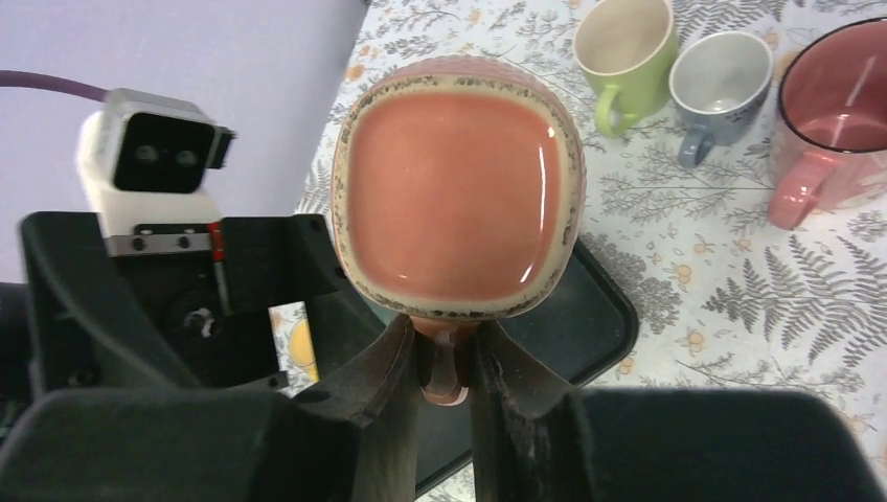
[request] To widen the gap between the pink mug at (829, 133) and the yellow mug at (627, 31) by nudging only the yellow mug at (627, 31), which side of the yellow mug at (627, 31) do you touch, right or left, in the camera's view?
[reply] Right.
[request] In the camera image, the pink mug at (829, 133) is absent from which side of the salmon mug at (460, 166): left or right?
[reply] Left.
[request] Flicking between left and right images of a stereo camera here, which would appear to jump less: the pink mug at (829, 133) or the salmon mug at (460, 166)?
[reply] The pink mug.
[request] Suppose the yellow mug at (627, 31) were placed in the salmon mug at (460, 166)'s spot. Would it appear smaller in the camera image than it does now?
[reply] No.
